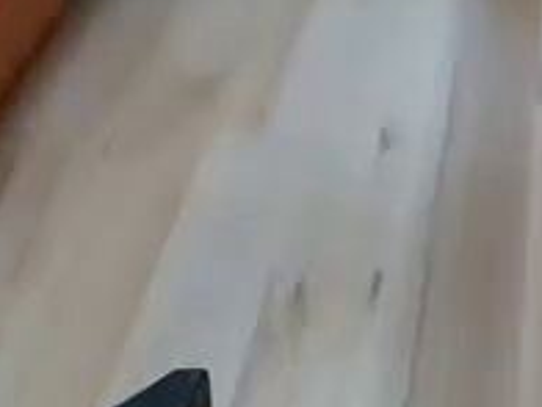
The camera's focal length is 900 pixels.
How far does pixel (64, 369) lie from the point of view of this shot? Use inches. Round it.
Around 12 inches
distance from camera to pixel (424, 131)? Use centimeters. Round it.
Around 36 centimeters
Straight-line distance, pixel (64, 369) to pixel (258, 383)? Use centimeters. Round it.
Around 7 centimeters
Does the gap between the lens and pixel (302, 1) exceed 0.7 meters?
No
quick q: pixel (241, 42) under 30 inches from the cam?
Yes
